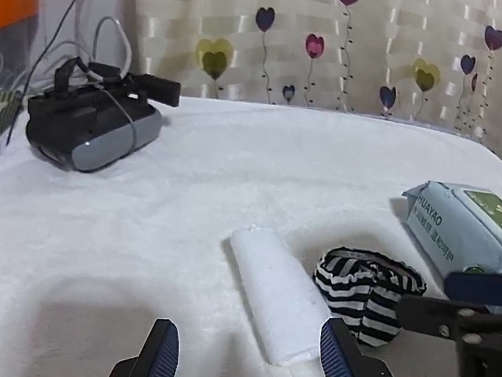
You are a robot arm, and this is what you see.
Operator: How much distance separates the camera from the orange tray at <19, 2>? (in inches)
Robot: It's 17in away.
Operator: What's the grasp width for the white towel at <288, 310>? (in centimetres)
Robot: Roughly 4cm.
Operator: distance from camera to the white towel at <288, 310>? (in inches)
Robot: Roughly 8in from the viewpoint.
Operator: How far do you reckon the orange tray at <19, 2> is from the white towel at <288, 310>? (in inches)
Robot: Just about 25in.
